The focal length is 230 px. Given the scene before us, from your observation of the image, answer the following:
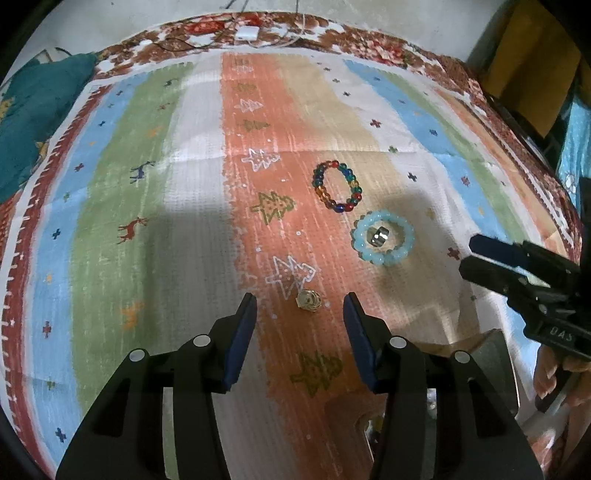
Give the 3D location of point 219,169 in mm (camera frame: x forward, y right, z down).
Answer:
(224, -86, -80)

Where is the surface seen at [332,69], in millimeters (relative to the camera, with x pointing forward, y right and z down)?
(417, 78, -414)

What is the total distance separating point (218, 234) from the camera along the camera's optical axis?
0.191 metres

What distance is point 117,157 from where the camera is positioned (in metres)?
0.212

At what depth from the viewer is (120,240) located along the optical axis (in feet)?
0.551

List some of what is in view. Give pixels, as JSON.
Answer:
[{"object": "orange cloth", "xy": [532, 66]}, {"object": "pale blue bead bracelet", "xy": [384, 260]}, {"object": "silver ring", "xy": [379, 236]}, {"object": "multicoloured bead bracelet", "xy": [320, 188]}, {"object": "metal jewelry tin", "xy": [495, 354]}]

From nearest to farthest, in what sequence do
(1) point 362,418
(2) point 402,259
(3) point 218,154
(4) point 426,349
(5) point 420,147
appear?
1. (1) point 362,418
2. (4) point 426,349
3. (2) point 402,259
4. (3) point 218,154
5. (5) point 420,147

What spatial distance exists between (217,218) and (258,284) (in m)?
0.073

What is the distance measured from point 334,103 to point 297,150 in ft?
0.524

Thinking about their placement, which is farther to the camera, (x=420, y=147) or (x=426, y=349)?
(x=420, y=147)

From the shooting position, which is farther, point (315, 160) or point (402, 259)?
point (315, 160)

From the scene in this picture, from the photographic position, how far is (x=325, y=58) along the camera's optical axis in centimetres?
45.1

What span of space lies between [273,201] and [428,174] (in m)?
0.232

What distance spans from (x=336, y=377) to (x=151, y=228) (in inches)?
8.15

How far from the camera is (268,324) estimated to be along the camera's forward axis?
163 millimetres

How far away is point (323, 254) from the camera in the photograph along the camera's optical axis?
0.199m

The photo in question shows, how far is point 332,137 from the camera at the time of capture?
281 millimetres

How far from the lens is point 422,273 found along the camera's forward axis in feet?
0.681
